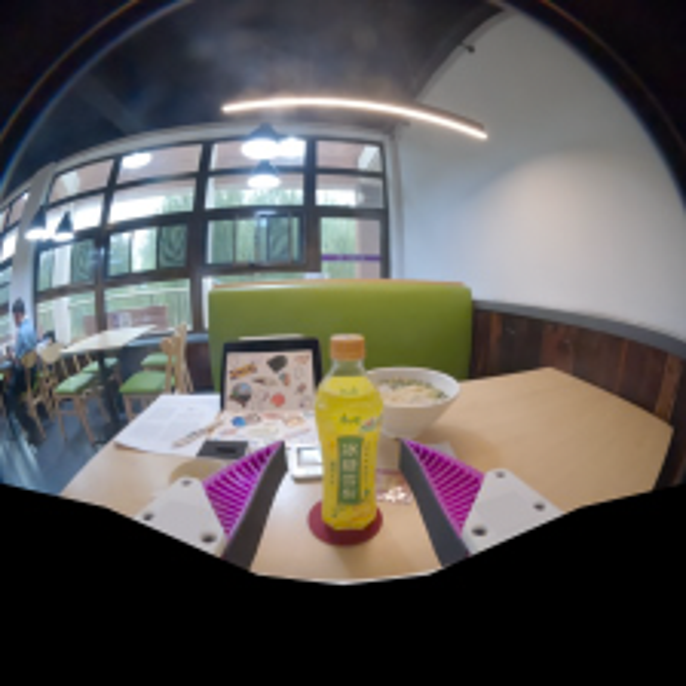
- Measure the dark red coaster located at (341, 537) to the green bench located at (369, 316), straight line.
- 3 feet
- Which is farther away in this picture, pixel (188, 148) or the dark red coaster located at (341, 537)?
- pixel (188, 148)
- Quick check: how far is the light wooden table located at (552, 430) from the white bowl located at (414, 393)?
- 1 foot
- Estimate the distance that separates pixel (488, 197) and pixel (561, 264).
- 2 feet
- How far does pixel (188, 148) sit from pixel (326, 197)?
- 6 feet
